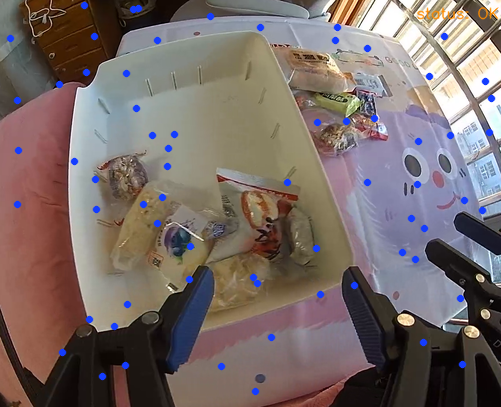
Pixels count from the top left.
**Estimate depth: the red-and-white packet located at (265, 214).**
8.6 inches

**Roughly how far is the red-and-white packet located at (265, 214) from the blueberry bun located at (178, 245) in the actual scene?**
3.6 inches

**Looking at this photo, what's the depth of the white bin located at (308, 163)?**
9.2 inches

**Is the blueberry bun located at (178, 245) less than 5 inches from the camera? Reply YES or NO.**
NO

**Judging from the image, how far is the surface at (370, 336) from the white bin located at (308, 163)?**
7.3 inches

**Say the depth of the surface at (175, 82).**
12.2 inches

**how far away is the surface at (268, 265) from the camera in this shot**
9.0 inches

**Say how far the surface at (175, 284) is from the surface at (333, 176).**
9.3 inches

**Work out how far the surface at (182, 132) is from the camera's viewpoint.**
12.0 inches

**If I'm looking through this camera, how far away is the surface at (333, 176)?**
12.2 inches

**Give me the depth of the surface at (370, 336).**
2.8 inches

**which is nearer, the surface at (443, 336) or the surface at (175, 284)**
The surface at (443, 336)

